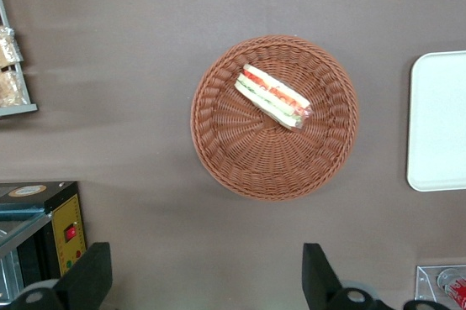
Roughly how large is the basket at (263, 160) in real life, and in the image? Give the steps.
Physical size ≈ 29.1 cm
Edge pixels: (191, 118), (357, 118)
Apparent size = 357 - 191 = 166 px
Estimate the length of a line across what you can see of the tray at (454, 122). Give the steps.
Physical size ≈ 26.4 cm
Edge pixels: (453, 52), (453, 189)
Apparent size = 189 - 52 = 137 px
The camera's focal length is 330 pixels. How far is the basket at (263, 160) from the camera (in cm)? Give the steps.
Depth = focal length · physical size / apparent size = 330 · 29.1 / 166 = 57.8 cm
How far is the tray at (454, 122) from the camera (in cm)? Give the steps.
Depth = focal length · physical size / apparent size = 330 · 26.4 / 137 = 63.6 cm
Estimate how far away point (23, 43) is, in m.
0.607
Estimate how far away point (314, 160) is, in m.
0.620
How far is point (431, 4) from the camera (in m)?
0.577
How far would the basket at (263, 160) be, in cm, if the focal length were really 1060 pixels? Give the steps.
Depth = focal length · physical size / apparent size = 1060 · 29.1 / 166 = 185.8 cm
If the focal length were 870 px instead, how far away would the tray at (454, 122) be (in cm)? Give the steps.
Depth = focal length · physical size / apparent size = 870 · 26.4 / 137 = 167.6 cm
